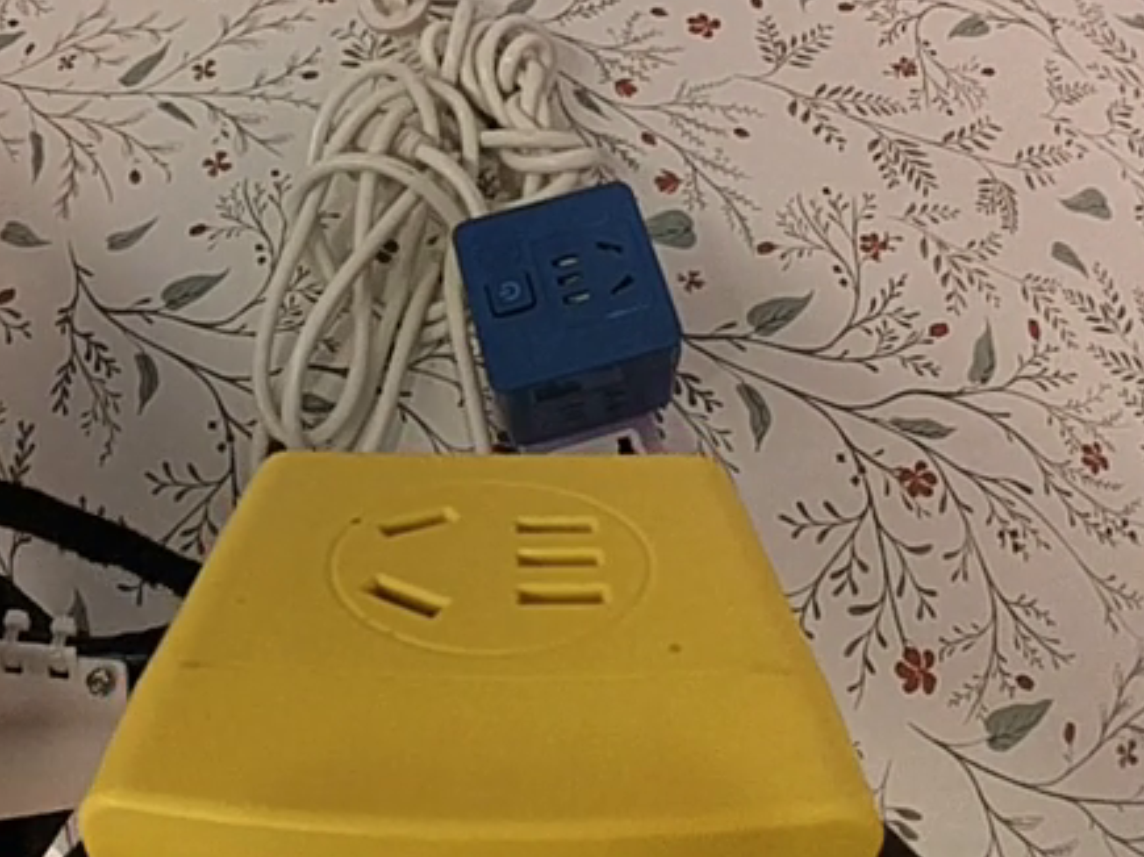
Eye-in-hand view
From this photo, how wide is the blue cube? Report lengths in inches. Format: JSON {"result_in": 2.3}
Please report the distance between the lens and the yellow cube plug. Report lengths in inches. Format: JSON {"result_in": 2.5}
Depth of the white coil from the viewer? Report lengths in inches. Format: JSON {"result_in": 15.3}
